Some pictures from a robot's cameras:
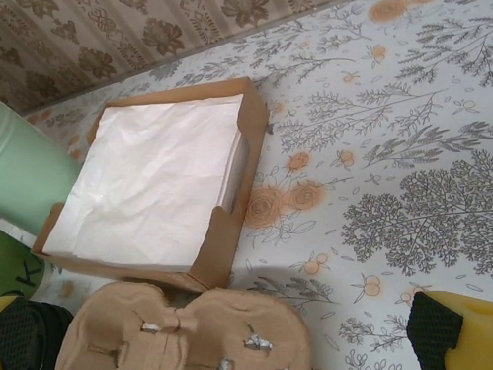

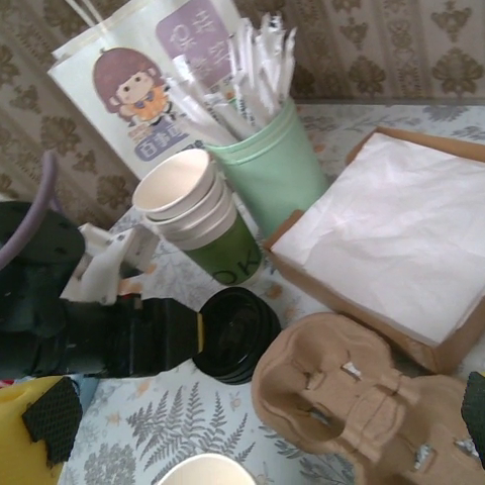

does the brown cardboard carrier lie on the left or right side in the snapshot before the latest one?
Left.
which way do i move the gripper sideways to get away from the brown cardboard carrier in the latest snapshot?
Left.
